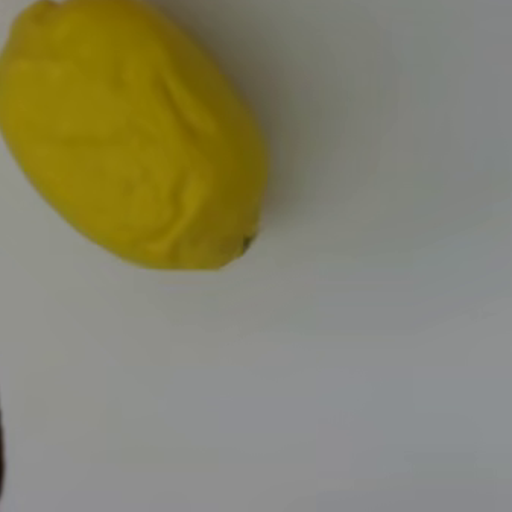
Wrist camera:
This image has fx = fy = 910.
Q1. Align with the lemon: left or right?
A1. Left

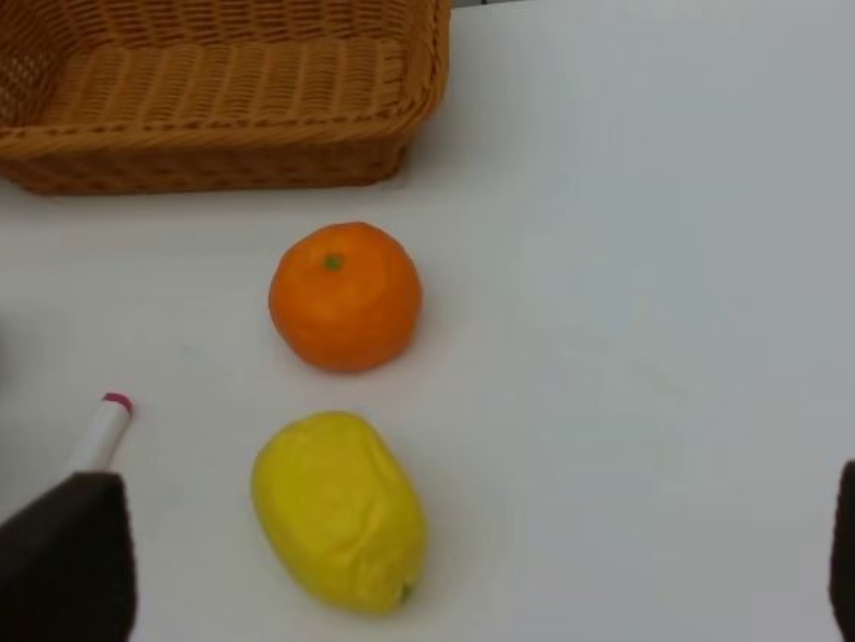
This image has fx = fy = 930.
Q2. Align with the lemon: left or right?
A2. Left

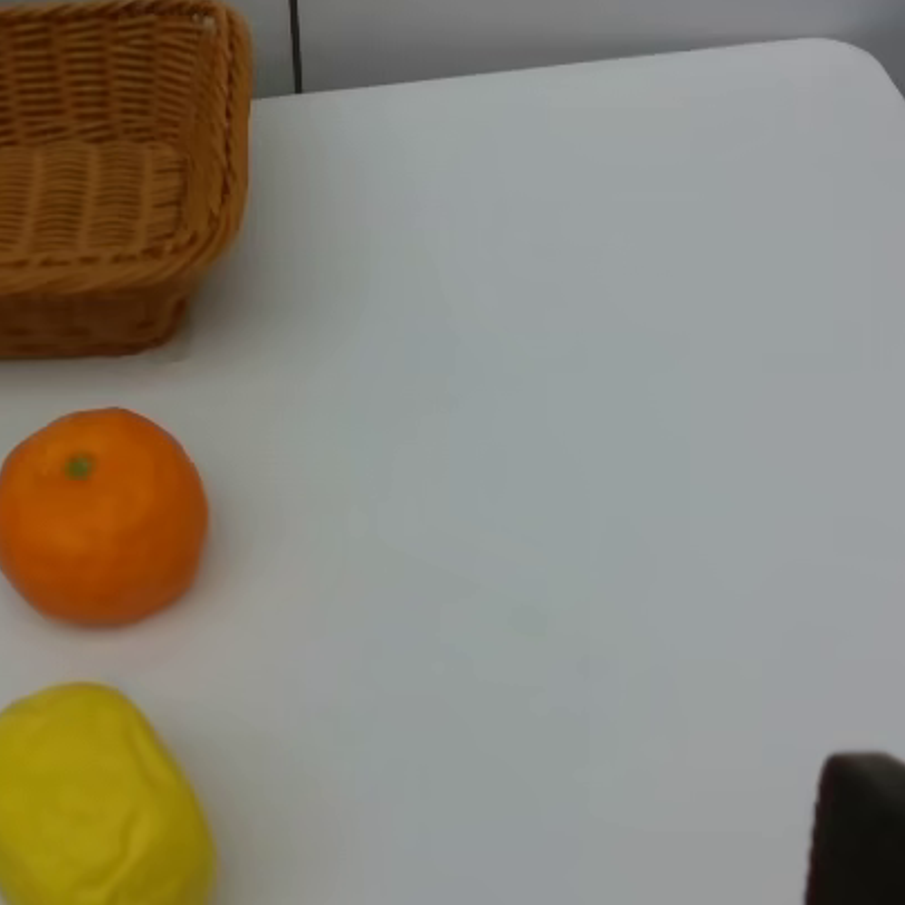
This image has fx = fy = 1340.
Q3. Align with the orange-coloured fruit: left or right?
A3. Left

